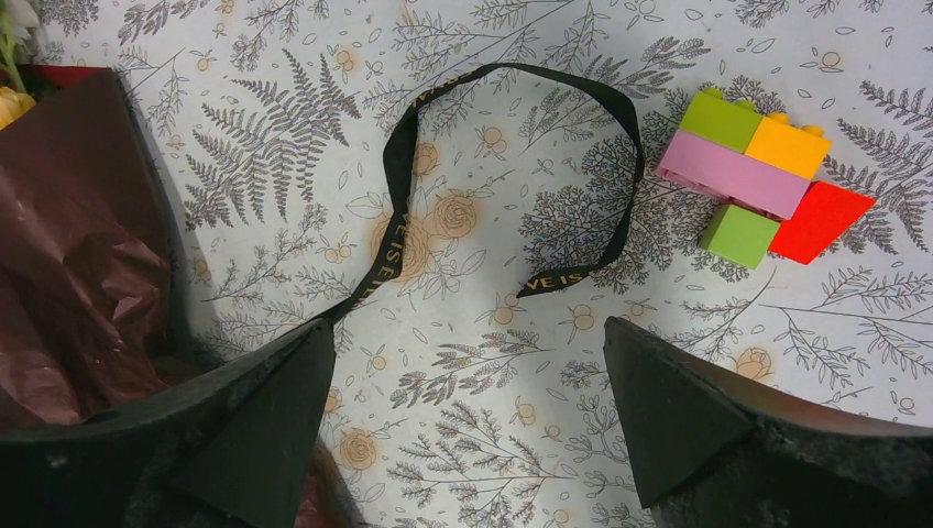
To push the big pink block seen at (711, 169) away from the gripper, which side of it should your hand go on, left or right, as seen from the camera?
left
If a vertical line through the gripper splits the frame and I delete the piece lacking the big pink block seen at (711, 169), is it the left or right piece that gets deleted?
left
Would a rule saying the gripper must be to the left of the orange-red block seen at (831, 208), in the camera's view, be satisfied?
yes
